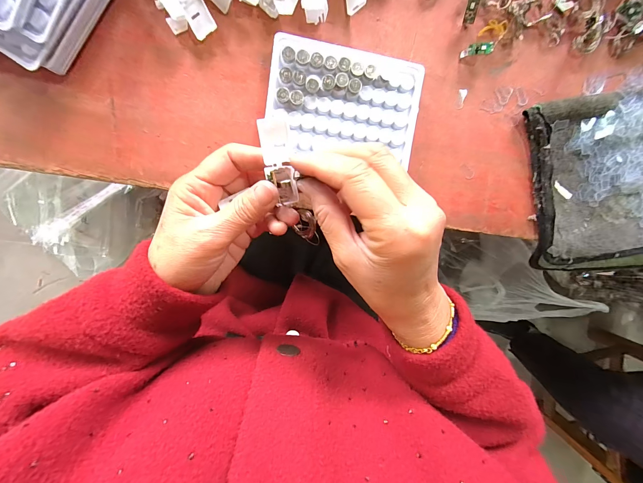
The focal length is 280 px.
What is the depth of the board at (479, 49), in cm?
25.6
